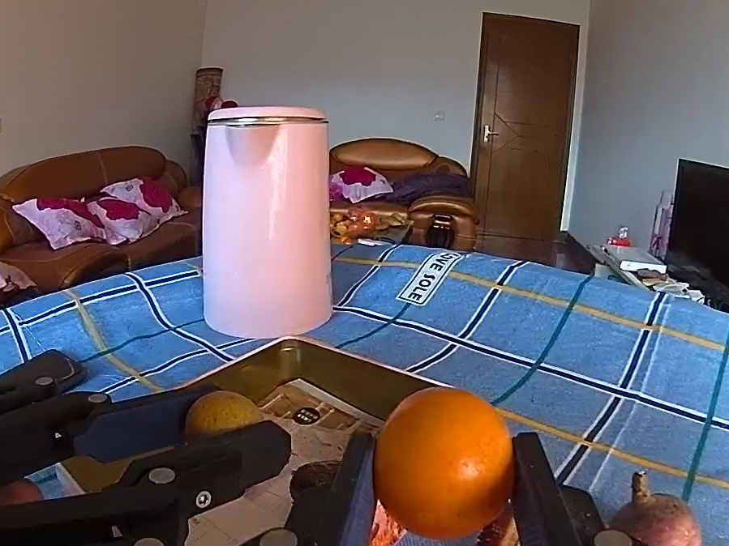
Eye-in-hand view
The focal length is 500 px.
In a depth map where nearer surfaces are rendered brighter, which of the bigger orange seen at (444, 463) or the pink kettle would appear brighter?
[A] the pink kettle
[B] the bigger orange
[B]
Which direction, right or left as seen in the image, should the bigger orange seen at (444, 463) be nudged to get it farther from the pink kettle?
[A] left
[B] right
[B]
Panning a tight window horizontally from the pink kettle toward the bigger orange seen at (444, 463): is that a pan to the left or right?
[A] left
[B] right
[B]
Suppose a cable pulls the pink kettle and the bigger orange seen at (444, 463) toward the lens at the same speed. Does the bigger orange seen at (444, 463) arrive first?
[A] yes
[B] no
[A]
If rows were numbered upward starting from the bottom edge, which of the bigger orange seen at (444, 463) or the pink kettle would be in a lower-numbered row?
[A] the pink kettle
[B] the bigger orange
[B]
